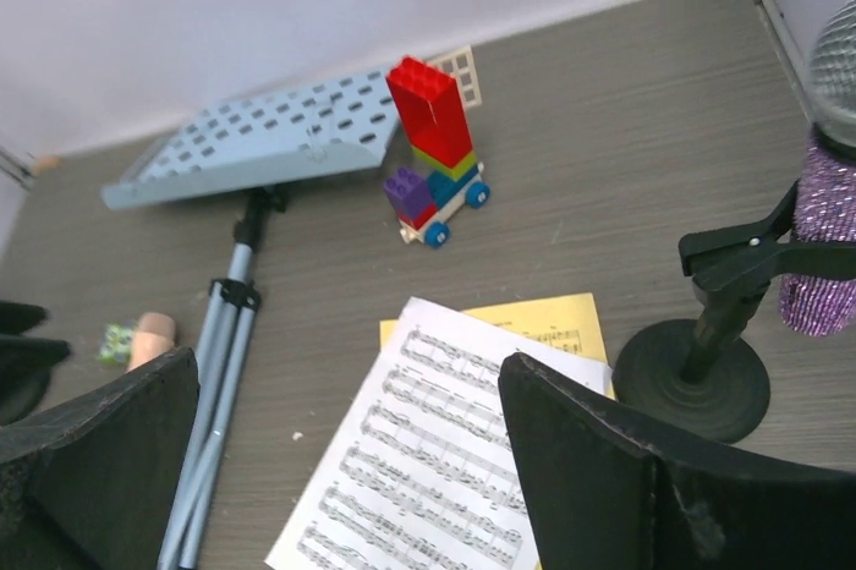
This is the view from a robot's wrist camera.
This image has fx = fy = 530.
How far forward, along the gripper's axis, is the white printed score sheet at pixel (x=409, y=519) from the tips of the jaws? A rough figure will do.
about 0.07 m
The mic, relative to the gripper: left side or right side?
right
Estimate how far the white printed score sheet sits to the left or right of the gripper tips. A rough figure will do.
0.05 m right
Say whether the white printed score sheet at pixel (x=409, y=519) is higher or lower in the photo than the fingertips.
lower
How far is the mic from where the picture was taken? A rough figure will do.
about 0.22 m
